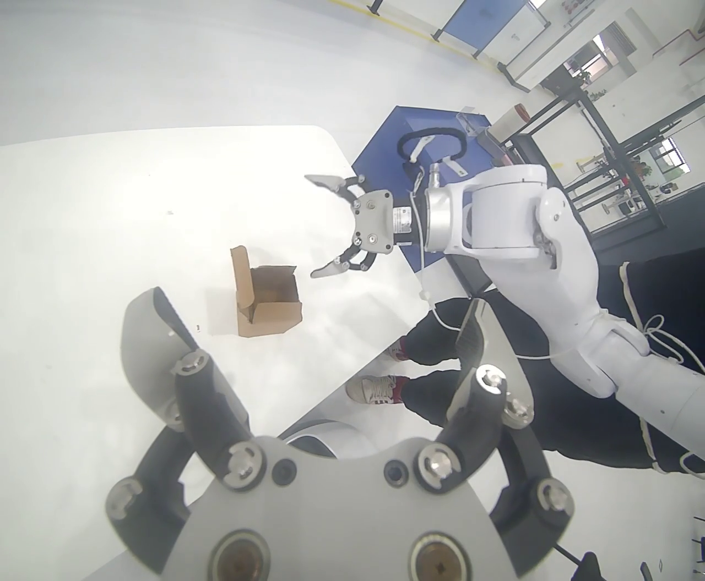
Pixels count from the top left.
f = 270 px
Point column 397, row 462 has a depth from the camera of 6 cm.
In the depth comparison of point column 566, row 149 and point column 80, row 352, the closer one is point column 80, row 352.
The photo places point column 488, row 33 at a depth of 387 cm.
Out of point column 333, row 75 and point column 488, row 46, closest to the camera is point column 333, row 75.
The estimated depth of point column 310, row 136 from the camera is 69 cm.
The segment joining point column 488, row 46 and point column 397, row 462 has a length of 631 cm.
